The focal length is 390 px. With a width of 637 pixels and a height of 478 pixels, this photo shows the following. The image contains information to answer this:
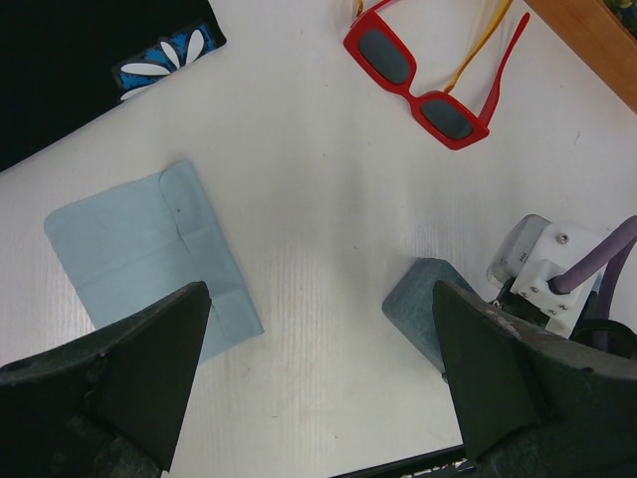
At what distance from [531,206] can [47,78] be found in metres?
0.42

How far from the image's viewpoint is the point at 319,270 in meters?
0.32

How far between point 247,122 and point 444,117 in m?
0.17

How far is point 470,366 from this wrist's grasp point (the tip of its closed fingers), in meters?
0.06

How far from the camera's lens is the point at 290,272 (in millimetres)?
308

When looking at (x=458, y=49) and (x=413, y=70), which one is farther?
(x=458, y=49)

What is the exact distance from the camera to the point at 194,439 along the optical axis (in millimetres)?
282

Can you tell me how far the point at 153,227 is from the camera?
271 mm

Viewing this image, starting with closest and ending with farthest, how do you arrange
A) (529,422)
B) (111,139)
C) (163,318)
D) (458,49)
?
1. (529,422)
2. (163,318)
3. (111,139)
4. (458,49)

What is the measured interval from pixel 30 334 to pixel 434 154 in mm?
340

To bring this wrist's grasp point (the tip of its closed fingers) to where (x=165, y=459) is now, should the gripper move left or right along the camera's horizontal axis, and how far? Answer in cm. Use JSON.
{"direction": "left", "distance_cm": 4.2}

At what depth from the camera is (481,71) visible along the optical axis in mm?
377

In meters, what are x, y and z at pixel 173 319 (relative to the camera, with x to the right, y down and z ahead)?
(-0.044, 0.024, 0.114)

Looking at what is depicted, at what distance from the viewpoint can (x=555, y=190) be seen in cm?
41.2

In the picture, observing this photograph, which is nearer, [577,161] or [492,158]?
[492,158]

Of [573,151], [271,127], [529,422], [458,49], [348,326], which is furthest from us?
[573,151]

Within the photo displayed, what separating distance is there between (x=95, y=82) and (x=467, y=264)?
0.33m

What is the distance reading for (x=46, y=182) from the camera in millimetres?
249

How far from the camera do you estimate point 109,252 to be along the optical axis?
0.26 metres

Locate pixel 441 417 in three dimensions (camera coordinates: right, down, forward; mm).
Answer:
(109, 167, 359)

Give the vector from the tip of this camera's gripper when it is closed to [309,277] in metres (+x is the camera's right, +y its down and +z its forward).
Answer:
(-0.010, 0.012, 0.164)

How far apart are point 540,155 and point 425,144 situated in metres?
0.14

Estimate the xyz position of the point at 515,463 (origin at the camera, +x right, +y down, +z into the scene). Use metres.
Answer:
(0.043, 0.050, 0.086)

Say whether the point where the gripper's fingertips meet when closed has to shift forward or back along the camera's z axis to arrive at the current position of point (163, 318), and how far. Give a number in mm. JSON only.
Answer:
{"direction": "back", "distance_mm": 43}

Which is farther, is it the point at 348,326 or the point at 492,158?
the point at 492,158

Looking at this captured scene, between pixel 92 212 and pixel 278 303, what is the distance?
0.14 meters

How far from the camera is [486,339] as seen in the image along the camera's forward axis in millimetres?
99
